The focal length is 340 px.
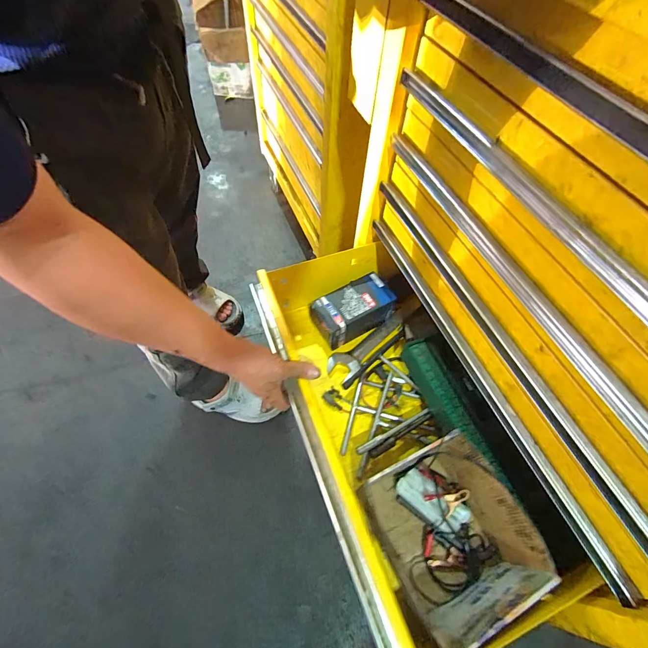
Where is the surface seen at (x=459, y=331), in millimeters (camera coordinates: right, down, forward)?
(200, 11, 507)

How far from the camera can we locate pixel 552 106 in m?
0.287

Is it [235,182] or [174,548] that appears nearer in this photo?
[174,548]

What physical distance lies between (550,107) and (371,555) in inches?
19.00

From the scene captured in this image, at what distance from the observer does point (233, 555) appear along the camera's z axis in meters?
0.839

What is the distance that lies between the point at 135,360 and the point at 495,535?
3.504ft

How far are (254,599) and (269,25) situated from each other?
1444mm

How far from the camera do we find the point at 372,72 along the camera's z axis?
1.549 ft

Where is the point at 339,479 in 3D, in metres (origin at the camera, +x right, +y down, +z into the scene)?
(0.020, 0.201, 0.444)

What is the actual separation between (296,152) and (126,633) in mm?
1283

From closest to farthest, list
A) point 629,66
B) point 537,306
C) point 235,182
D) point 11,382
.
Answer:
1. point 629,66
2. point 537,306
3. point 11,382
4. point 235,182

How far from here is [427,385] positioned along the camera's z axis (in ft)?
1.957

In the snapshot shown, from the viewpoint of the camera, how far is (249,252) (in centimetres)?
134.4

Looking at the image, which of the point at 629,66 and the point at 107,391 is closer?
the point at 629,66

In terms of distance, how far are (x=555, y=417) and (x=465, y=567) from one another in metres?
0.297

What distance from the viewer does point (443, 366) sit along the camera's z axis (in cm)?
61.0

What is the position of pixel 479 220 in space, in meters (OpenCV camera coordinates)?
(0.182, -0.121, 0.401)

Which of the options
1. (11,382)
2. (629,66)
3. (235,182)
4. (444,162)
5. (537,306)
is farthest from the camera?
(235,182)

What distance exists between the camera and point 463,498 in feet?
1.743

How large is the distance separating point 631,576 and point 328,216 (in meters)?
0.841

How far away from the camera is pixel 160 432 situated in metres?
1.000

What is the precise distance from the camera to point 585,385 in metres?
0.338

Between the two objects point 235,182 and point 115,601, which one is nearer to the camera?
point 115,601
